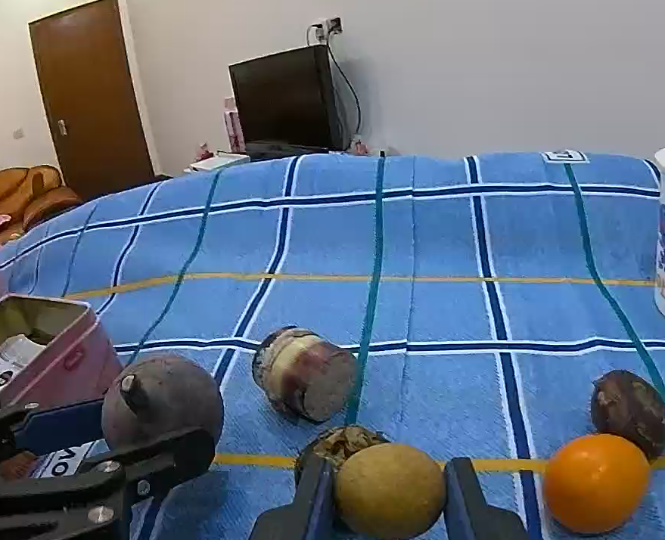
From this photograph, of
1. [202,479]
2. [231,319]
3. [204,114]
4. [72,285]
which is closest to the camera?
[202,479]

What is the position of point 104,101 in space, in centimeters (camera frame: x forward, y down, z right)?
(378.9, -164.2, -213.3)

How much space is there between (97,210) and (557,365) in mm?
458

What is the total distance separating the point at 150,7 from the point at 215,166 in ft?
6.758

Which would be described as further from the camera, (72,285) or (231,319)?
(72,285)

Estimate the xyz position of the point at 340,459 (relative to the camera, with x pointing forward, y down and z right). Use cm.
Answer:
(15.2, 6.5, 0.2)

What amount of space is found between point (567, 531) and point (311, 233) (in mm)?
281

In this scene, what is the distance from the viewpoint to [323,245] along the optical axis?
1.164 feet

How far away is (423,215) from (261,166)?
0.160 meters

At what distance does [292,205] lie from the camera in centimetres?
38.1

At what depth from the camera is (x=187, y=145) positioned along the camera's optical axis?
134.91 inches

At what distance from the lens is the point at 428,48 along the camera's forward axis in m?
1.409

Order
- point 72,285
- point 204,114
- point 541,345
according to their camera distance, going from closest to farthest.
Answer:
point 541,345
point 72,285
point 204,114

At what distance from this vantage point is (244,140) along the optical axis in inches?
91.55

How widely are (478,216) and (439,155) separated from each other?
4.298ft

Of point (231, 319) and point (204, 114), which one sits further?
point (204, 114)

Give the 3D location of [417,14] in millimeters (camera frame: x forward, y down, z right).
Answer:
(1384, -875, 256)

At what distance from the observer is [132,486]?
0.119 metres

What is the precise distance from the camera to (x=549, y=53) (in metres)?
1.087

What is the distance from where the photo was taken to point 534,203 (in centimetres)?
31.6

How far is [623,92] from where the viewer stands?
37.85 inches

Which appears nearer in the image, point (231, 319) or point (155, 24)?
point (231, 319)

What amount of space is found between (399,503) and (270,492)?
3.62 inches
